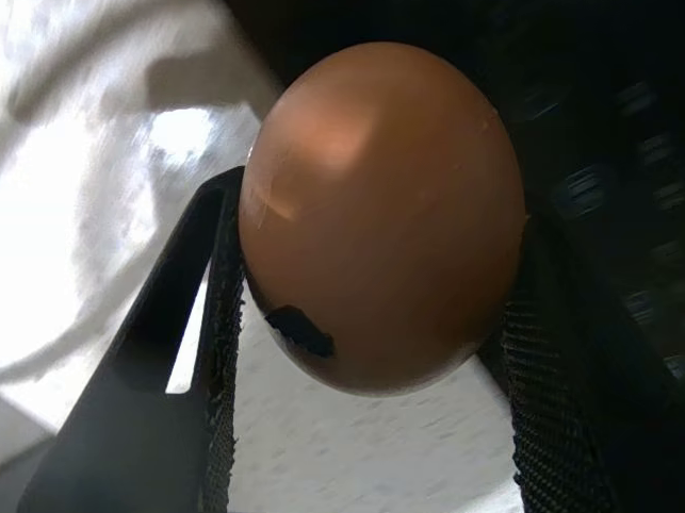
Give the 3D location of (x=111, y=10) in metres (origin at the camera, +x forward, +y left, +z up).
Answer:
(0.123, 0.043, 0.045)

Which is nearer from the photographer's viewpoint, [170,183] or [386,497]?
[170,183]

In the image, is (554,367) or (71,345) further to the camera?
(71,345)

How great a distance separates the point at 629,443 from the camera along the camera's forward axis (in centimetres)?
7.7

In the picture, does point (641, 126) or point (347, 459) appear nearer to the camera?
point (641, 126)

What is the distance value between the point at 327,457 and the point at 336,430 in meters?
0.012

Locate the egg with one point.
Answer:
[384, 214]

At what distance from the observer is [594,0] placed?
0.441ft

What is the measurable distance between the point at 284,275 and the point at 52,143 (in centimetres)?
6.7

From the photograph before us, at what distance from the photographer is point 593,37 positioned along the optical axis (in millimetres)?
139

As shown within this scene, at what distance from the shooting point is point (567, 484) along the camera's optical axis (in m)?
0.084

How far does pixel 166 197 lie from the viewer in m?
0.148

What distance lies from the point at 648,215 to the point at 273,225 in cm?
10.8

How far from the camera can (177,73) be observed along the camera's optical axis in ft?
0.436

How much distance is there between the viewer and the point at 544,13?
0.134 metres

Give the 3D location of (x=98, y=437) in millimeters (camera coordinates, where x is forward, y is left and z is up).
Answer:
(75, 27, -20)

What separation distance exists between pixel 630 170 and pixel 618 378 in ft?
0.292

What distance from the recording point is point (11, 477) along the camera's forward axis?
4.143ft
